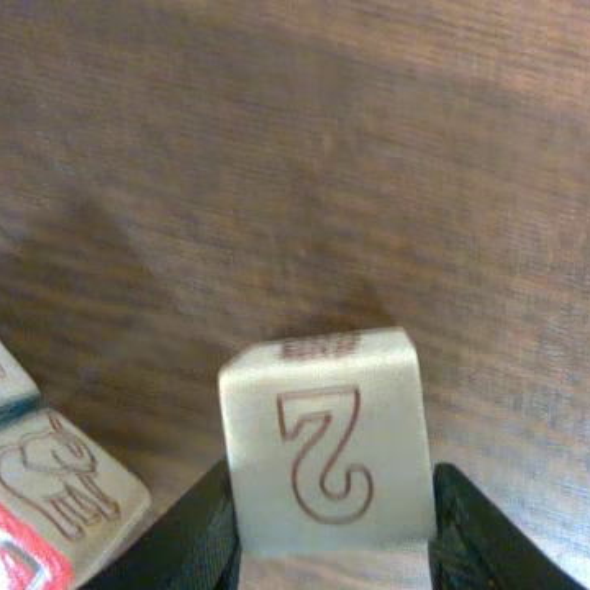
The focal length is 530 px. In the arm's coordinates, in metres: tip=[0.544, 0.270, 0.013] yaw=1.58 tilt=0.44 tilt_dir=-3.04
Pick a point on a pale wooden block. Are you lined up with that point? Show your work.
Pale wooden block: at (322, 394)
Going straight down, the gripper lands at: (331, 489)
Gap right in the picture ~ -0.001 m
Gap up in the picture ~ 0.019 m
Picture right, in the arm's axes = (cos(yaw), sin(yaw)) = (cos(1.58), sin(1.58)) = (-0.009, 1.000)
Picture up, in the arm's axes = (-sin(yaw), cos(yaw)) = (-1.000, -0.009)
Move = gap right * picture right + gap up * picture up = -0.001 * (-0.009, 1.000) + 0.019 * (-1.000, -0.009) = (-0.019, -0.001) m
Target = tip + move = (0.544, 0.270) + (-0.019, -0.001) = (0.525, 0.269) m
Length of the move = sqrt((-0.019)**2 + (-0.001)**2) = 0.019 m
Lined up (within 0.02 m)? 0.019 < 0.02, so yes
